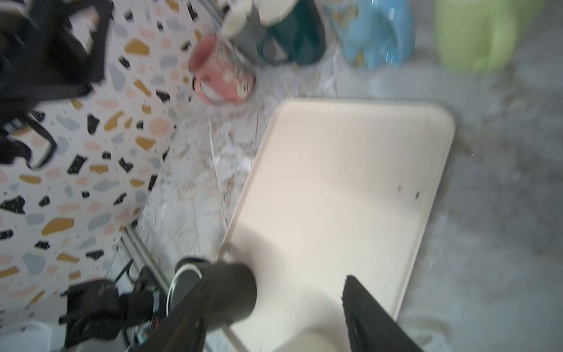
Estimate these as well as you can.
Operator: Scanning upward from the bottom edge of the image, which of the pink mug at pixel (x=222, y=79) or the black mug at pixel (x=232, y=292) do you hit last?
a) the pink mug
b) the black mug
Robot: a
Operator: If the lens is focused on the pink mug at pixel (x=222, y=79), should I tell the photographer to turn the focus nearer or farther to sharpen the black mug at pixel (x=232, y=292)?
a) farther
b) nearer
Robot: b
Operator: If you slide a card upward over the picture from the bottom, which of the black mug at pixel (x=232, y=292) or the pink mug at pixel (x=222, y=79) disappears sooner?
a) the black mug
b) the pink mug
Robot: a
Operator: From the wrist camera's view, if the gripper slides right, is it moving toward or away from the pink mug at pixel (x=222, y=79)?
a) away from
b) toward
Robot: a
